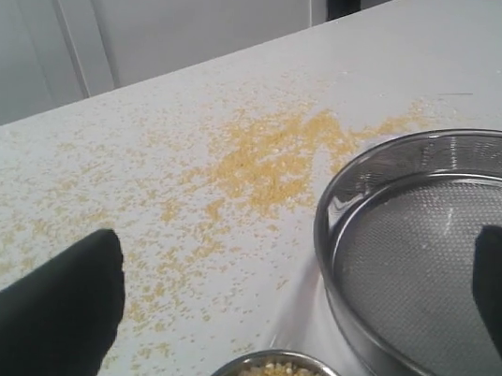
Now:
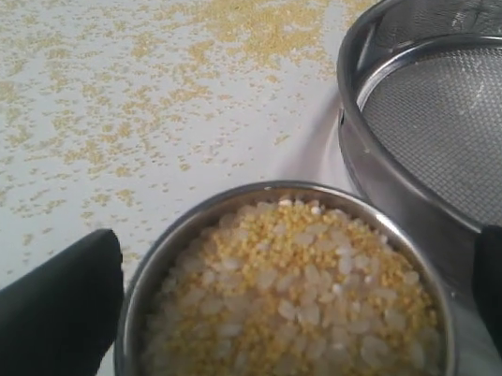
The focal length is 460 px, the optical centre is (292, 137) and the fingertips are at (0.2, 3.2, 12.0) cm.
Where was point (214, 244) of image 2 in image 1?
out of view
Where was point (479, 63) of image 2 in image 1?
[438, 197]
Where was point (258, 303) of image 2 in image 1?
out of view
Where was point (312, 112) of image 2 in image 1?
[305, 256]
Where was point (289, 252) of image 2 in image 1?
out of view
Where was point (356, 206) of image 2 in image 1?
[315, 366]
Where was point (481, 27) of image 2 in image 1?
[436, 167]
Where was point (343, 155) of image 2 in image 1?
[326, 299]
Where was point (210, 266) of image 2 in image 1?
out of view
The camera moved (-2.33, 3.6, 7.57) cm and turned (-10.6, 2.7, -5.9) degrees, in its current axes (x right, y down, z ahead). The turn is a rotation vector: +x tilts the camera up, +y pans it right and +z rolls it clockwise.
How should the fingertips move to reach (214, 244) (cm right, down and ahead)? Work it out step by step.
Match in image 1: out of view, so can't triangulate
Estimated depth ≈ 10.7 cm
Right of the camera = (x − centre x) × depth / focal length = (214 − 292) × 10.7 / 460 = -1.8 cm
Down from the camera = (y − centre y) × depth / focal length = (244 − 137) × 10.7 / 460 = 2.5 cm
From the fingertips = (right, down, depth) − fingertips = (-1.8, 2.5, 10.7) − (0.2, 3.2, 12.0) = (-2.0, -0.7, -1.3) cm
Would the fingertips close on that exact spot? maybe
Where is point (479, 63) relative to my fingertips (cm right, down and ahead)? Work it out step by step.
Match in image 1: (438, 197)
Lens distortion: small
With the camera's turn undone = (438, 197) rotated by (10.6, -2.7, 5.9) degrees = (411, 125)
Parallax in x = 411 − 479 = -68 px
Pixels from centre = 411 − 292 = 119 px
Depth = (focal length × move right − pixels from centre × move ahead) / parallax = (460 × (-2.33) − 119 × 7.57) / (-68) = (-1071.8 − 900.83) / (-68) = -1972.63 / (-68) = 29.0 cm
Right of the camera = (x − centre x) × depth / focal length = (479 − 292) × 29.0 / 460 = 11.8 cm
Down from the camera = (y − centre y) × depth / focal length = (63 − 137) × 29.0 / 460 = -4.7 cm
From the fingertips = (right, down, depth) − fingertips = (11.8, -4.7, 29.0) − (0.2, 3.2, 12.0) = (11.6, -7.9, 17.0) cm
Would the fingertips close on that exact spot? no
